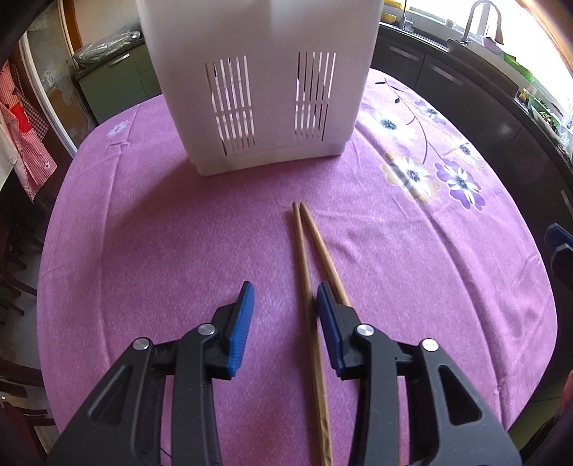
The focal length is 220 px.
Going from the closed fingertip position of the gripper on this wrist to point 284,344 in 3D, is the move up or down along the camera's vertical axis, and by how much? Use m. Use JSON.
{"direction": "down", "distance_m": 0.028}

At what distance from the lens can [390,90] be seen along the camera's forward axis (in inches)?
10.84

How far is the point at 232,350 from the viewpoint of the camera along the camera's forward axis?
7.2 cm

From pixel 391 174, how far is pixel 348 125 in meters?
0.060

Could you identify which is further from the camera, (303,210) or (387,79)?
(387,79)

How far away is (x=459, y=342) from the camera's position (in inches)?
4.21

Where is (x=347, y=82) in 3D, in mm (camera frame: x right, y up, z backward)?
(43, 103, -119)

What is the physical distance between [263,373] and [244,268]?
66mm

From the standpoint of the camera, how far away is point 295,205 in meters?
0.158

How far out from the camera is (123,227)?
151 millimetres

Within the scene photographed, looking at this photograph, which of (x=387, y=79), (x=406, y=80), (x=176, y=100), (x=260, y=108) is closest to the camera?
(x=176, y=100)

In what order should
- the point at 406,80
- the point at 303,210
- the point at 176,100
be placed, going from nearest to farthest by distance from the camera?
the point at 176,100, the point at 303,210, the point at 406,80

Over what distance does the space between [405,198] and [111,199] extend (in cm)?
27.3

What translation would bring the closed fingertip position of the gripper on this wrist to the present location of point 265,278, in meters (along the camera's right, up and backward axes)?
(-0.011, 0.008, -0.003)

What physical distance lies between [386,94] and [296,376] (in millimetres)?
369

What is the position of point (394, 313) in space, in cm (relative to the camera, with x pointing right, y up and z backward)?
(7.0, -5.0, -12.2)

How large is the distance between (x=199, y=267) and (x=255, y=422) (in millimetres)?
104

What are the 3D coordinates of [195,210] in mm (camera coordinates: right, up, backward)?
(-68, 19, -158)

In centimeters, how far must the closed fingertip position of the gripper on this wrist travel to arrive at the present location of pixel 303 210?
5.9

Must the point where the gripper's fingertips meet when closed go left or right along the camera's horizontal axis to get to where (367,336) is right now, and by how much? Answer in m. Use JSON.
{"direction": "right", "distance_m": 0.032}

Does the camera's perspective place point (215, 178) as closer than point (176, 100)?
No

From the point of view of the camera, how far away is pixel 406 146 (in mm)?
200

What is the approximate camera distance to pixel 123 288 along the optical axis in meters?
0.127

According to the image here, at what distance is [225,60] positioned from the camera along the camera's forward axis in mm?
91

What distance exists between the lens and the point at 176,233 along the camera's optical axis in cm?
14.9

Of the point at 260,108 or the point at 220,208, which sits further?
the point at 220,208

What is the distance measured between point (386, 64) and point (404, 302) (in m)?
0.927
